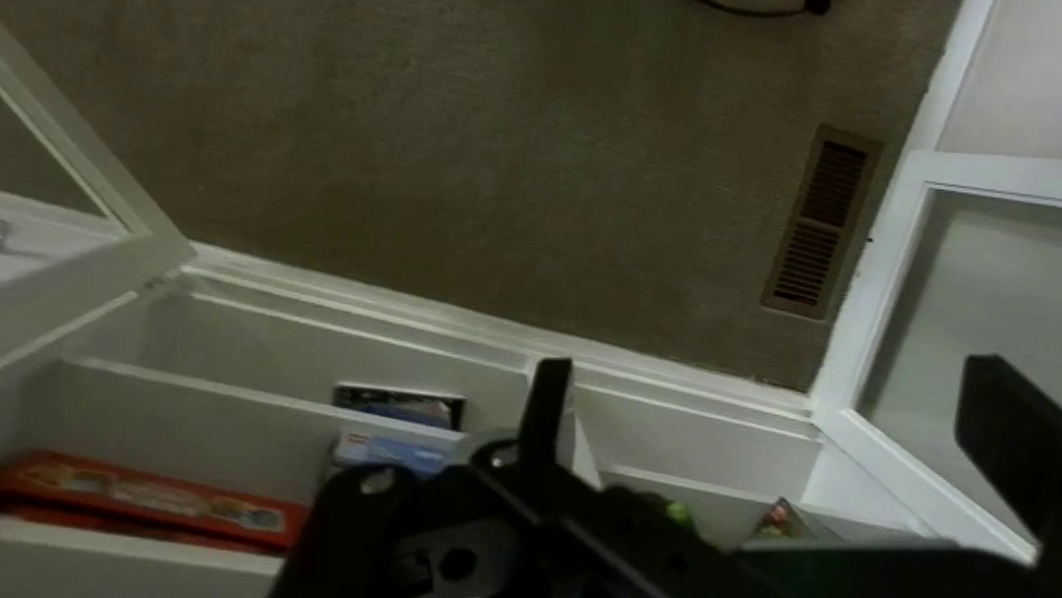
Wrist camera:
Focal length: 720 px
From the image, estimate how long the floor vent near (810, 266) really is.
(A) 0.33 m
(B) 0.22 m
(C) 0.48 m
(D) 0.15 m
(A) 0.33 m
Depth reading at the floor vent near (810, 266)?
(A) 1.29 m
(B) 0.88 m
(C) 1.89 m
(A) 1.29 m
